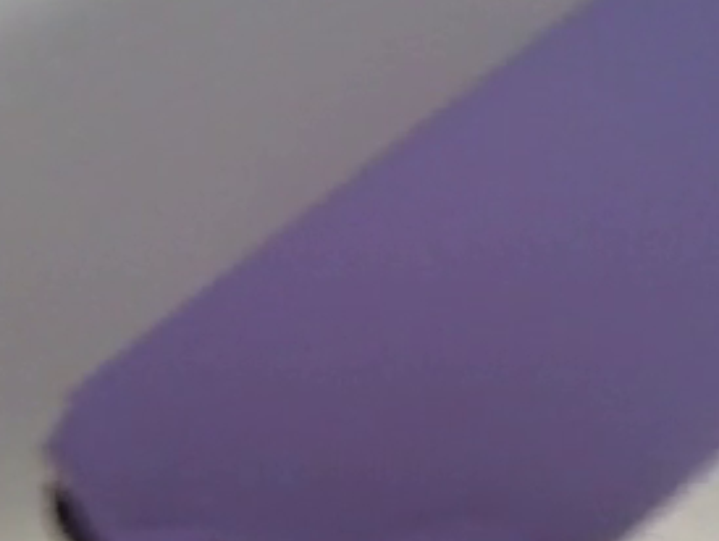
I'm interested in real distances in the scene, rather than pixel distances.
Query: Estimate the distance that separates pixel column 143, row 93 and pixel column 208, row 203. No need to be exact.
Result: 24mm
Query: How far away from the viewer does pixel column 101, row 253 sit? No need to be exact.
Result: 190mm
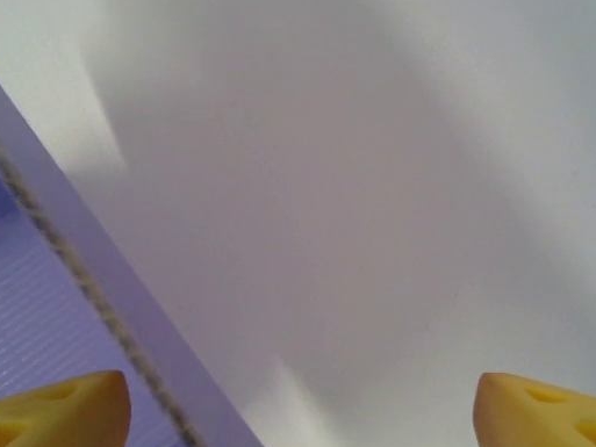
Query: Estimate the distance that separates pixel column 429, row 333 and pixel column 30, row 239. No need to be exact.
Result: 197mm
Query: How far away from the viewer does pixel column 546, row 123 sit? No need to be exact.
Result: 233mm
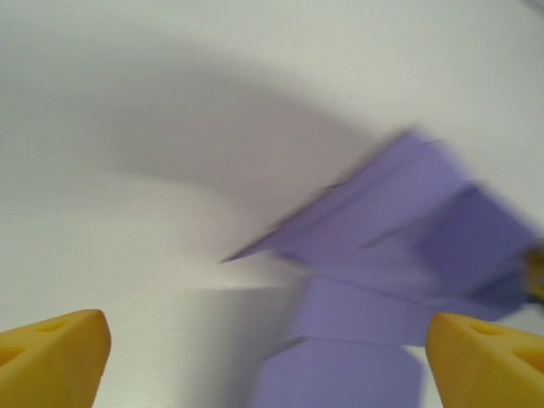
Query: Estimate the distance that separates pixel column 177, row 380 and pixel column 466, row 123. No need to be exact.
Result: 422mm
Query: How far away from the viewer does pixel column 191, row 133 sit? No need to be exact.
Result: 241mm
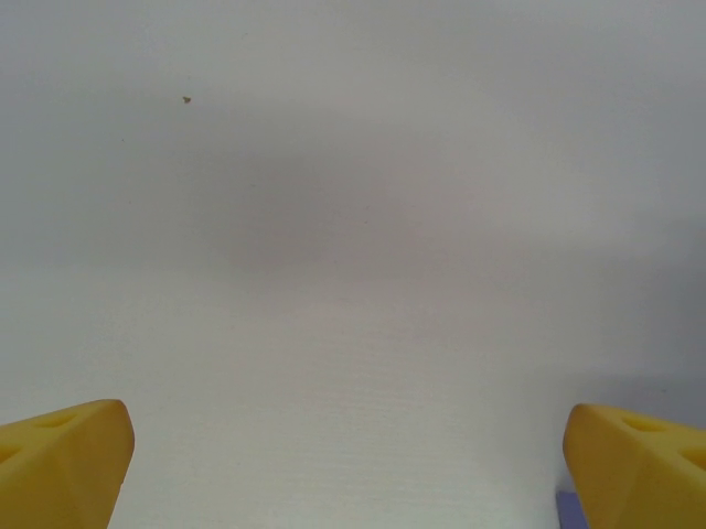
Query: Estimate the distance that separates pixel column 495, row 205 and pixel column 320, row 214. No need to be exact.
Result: 106mm
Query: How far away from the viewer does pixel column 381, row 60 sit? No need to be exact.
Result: 263mm
